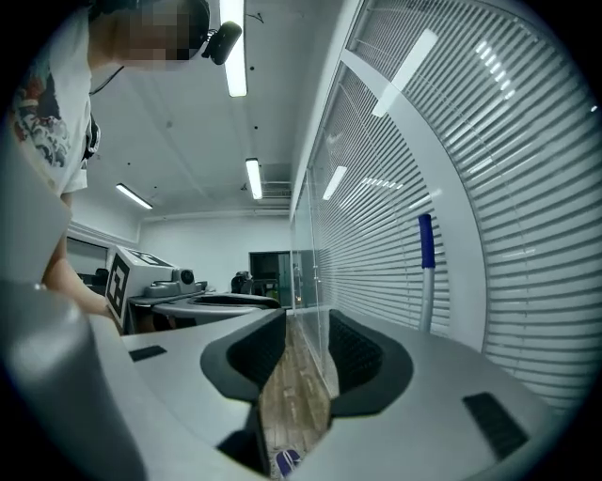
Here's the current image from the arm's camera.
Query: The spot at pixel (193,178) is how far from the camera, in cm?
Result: 280.9 centimetres
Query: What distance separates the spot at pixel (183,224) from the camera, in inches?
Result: 136.9 inches
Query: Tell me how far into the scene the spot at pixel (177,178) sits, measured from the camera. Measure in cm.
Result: 267.0 centimetres
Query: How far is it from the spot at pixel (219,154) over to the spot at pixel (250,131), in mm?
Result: 854 millimetres
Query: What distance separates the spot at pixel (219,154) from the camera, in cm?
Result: 245.3 centimetres
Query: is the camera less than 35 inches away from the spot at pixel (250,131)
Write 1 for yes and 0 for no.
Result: 0
